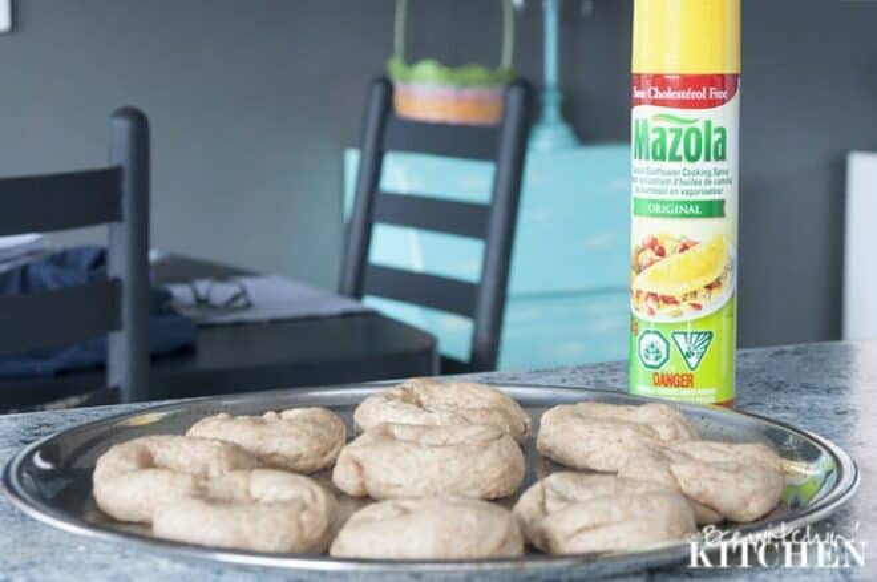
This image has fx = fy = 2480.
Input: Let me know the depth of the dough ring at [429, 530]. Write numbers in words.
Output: Four feet
